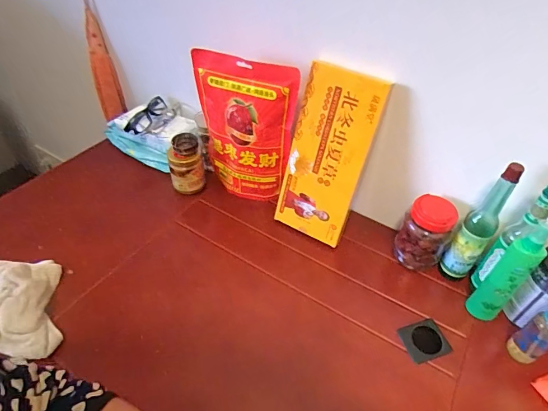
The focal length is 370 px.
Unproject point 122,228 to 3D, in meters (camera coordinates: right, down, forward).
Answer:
(-0.301, 0.047, 0.750)

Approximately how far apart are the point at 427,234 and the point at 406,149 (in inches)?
6.23

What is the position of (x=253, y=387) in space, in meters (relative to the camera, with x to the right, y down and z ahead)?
(-0.029, 0.268, 0.545)

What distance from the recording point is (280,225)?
2.344 feet

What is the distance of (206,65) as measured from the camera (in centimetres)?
64.0

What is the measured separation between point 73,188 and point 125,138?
6.20 inches

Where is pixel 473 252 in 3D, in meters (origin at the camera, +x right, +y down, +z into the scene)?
(0.320, 0.075, 0.575)

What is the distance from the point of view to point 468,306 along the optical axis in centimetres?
58.7

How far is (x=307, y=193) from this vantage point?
669 millimetres

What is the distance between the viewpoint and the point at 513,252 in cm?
49.4

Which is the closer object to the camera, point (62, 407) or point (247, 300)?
point (62, 407)

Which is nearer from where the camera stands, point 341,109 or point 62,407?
point 62,407

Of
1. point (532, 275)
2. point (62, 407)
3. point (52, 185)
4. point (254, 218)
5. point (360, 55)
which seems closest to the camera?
point (62, 407)

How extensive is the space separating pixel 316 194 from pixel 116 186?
0.459 m

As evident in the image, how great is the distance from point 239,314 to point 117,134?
0.523 metres

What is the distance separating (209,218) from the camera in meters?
0.735

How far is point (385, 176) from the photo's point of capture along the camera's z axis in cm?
69.0

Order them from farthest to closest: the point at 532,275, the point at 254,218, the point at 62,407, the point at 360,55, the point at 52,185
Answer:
the point at 52,185, the point at 254,218, the point at 360,55, the point at 532,275, the point at 62,407

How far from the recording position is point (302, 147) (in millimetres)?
650

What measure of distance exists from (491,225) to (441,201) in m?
0.081

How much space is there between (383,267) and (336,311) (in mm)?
147

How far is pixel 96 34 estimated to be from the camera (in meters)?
0.863

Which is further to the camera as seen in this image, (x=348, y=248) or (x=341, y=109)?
(x=348, y=248)
